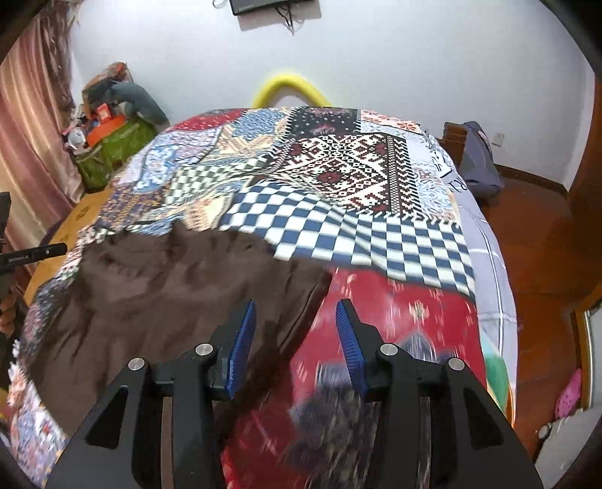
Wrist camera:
the spot at (428,339) or the spot at (247,212) nearer to camera Answer: the spot at (428,339)
farther from camera: the spot at (358,327) or the spot at (317,111)? Answer: the spot at (317,111)
Depth-wise, which is further back, the spot at (238,302) or the spot at (362,138)? Answer: the spot at (362,138)
Work out how far the spot at (187,210) is from the camera's viewpoint. Answer: 261 mm
Report the point-to-point distance between the spot at (358,327) and the spot at (362,138). Answer: 370 mm
Using depth, how far is the spot at (428,339) from the spot at (317,111)? Answer: 485 mm
